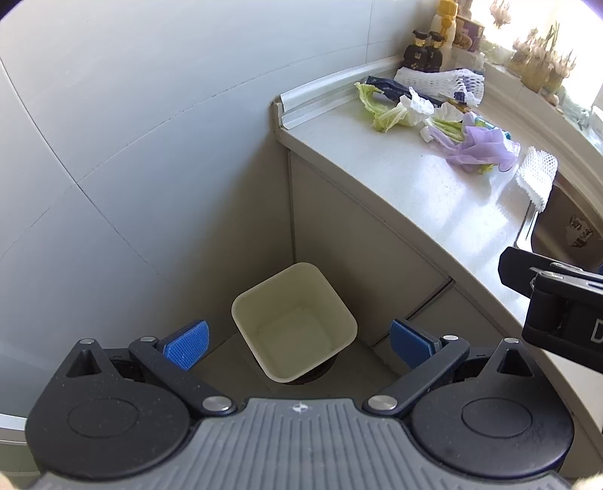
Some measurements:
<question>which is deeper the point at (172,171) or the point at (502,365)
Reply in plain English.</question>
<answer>The point at (172,171), by depth.</answer>
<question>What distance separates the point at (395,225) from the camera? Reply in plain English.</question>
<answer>Around 33.9cm.</answer>
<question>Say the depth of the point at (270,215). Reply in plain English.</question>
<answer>The depth is 57.2cm.</answer>
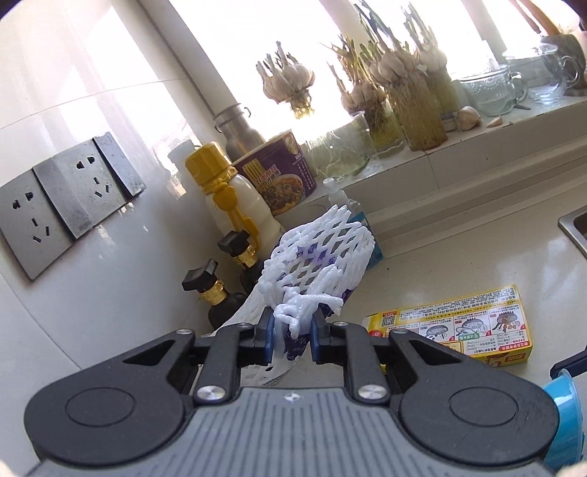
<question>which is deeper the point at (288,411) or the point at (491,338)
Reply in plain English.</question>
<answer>The point at (491,338), by depth.</answer>
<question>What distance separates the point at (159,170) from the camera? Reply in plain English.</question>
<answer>Around 27.6cm.</answer>
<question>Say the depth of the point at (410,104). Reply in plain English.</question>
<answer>The depth is 27.7cm.</answer>
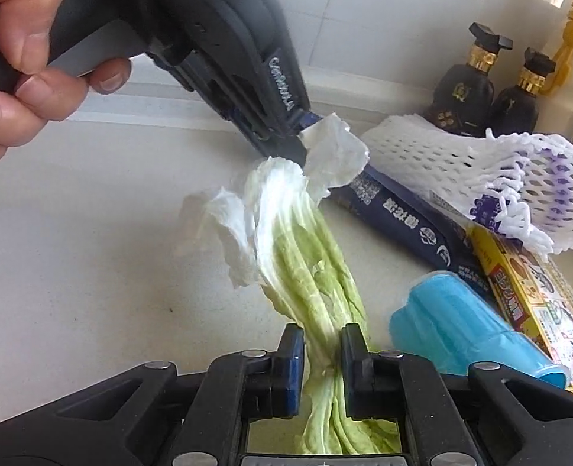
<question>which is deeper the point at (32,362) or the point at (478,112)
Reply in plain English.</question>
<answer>The point at (478,112), by depth.</answer>
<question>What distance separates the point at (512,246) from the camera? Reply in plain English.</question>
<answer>Around 27.3cm.</answer>
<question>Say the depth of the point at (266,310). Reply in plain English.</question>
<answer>The depth is 22.4cm.</answer>
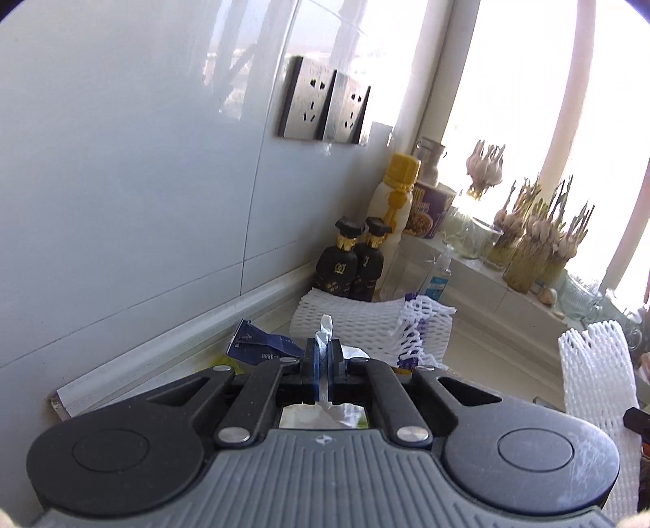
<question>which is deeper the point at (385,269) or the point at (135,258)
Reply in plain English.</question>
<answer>The point at (385,269), by depth.</answer>
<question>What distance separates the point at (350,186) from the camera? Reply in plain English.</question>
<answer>Around 41.0cm.</answer>
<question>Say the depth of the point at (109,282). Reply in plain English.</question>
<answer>The depth is 16.9cm.</answer>
